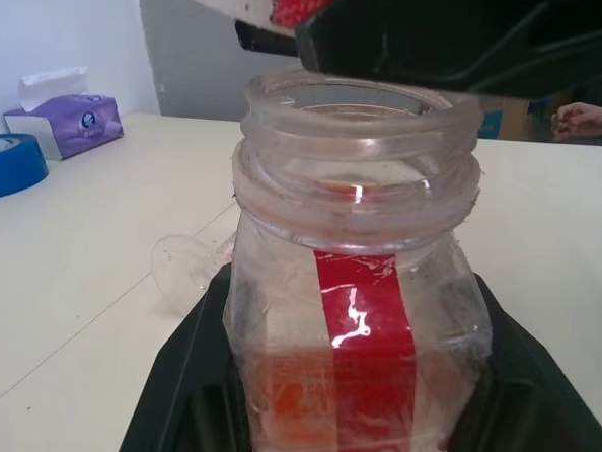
[request] depth from camera for pixel x=181, y=334
A) 29 mm B) 19 mm C) 68 mm D) 44 mm
[reply] C)
[request] Report the depth value at pixel x=23, y=429.
A) 200 mm B) 109 mm
[reply] A)
[request] how far away is pixel x=12, y=146 from the camera in this shot
A) 220 mm B) 484 mm
[reply] B)
[request] Camera-to-pixel x=186, y=346 range?
A) 45 mm B) 65 mm
[reply] B)
[request] How much is the distance from pixel x=12, y=146 to pixel x=23, y=429?
A) 407 mm B) 709 mm
[reply] A)
[request] depth of pixel x=393, y=259
A) 62 mm B) 88 mm
[reply] A)
[request] How far back from the lens is pixel x=461, y=386?
A) 105 mm B) 61 mm
[reply] B)
[request] Tell me the distance from the viewpoint to pixel x=499, y=309.
A) 102 mm B) 68 mm
[reply] B)
